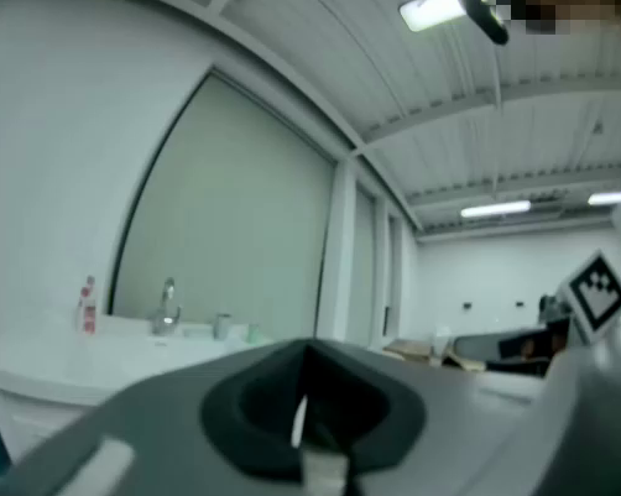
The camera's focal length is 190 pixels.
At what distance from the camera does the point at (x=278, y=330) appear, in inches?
52

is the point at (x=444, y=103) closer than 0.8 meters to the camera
No

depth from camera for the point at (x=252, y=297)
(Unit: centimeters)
118

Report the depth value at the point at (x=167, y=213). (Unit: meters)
0.83

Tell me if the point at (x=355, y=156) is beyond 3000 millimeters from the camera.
No

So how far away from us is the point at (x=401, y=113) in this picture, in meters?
1.60

